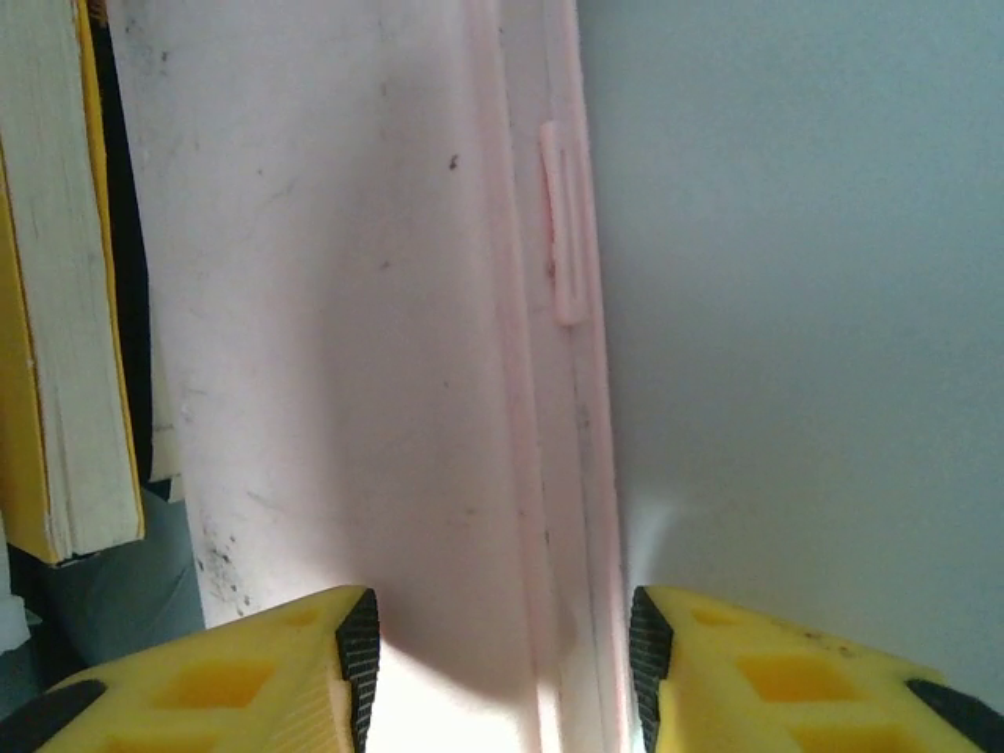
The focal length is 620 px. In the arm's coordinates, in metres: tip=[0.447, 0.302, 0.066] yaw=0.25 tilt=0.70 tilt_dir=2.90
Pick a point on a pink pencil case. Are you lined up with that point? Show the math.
Pink pencil case: at (344, 316)
Spot straight below the gripper: (524, 603)
Error right in the image ~ -0.034 m
Error up in the image ~ 0.044 m
Image right, in the arm's axes = (cos(yaw), sin(yaw)) = (cos(0.25), sin(0.25)) = (0.969, 0.247)
Image up, in the arm's axes = (-sin(yaw), cos(yaw)) = (-0.247, 0.969)
Move = error right * image right + error up * image up = -0.034 * (0.969, 0.247) + 0.044 * (-0.247, 0.969) = (-0.044, 0.034) m
Target = tip + move = (0.447, 0.302) + (-0.044, 0.034) = (0.403, 0.336) m
Distance to move = sqrt((-0.044)**2 + 0.034**2) = 0.056 m
Lined up (within 0.02 m)? 0.056 >= 0.02, so no
